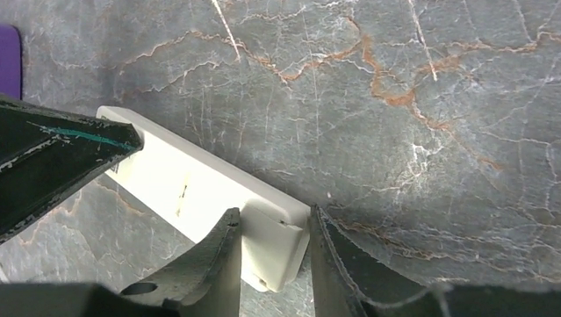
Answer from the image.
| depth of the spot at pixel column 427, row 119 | 5.0 inches |
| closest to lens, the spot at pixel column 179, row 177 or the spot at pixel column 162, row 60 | the spot at pixel column 179, row 177 |
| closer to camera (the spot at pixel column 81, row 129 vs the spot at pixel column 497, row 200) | the spot at pixel column 497, row 200 |
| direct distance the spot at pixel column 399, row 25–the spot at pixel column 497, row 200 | 2.6 inches |
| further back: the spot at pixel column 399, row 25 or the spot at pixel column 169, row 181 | the spot at pixel column 169, row 181 |
